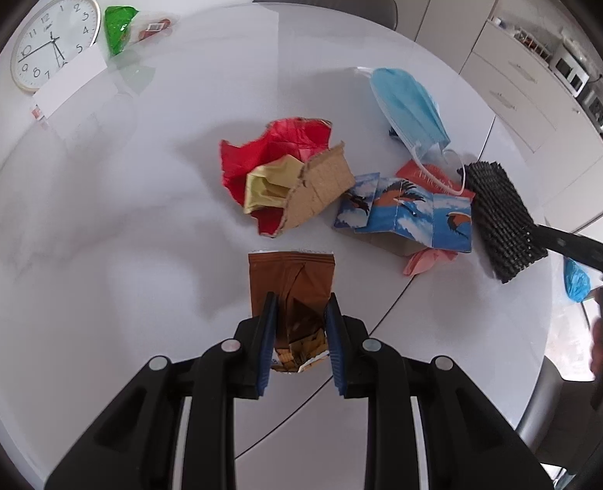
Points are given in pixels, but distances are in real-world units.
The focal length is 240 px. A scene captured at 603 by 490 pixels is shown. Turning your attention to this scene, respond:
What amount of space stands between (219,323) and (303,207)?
0.305 ft

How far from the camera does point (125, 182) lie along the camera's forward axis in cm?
17.5

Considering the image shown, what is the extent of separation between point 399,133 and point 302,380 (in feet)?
0.711

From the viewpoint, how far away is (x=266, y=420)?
0.125 meters

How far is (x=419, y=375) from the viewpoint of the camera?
6.6cm

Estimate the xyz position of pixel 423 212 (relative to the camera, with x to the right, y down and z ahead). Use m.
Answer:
(0.085, -0.022, 0.149)

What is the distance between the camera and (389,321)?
0.154 meters

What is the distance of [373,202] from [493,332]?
0.166 meters

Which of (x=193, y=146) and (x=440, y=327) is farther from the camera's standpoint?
(x=193, y=146)

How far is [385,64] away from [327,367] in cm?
41.8

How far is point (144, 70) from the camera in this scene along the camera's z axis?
254 mm

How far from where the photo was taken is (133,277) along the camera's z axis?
149 mm

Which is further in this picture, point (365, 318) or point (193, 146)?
point (193, 146)

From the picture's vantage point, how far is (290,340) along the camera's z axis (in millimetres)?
108

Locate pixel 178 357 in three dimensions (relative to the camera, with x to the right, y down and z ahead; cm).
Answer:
(-8.4, 7.7, 13.3)

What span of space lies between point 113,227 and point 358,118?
261 millimetres

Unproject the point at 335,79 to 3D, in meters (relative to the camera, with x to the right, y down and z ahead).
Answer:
(0.043, -0.211, 0.248)

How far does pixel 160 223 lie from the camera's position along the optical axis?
0.541 ft

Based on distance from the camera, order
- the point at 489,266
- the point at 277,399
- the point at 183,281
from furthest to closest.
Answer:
1. the point at 489,266
2. the point at 183,281
3. the point at 277,399

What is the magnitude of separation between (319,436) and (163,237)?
18.4 centimetres

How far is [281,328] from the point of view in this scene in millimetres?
108

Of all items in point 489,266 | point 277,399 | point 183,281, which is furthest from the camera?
point 489,266

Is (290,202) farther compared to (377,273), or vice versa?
(377,273)
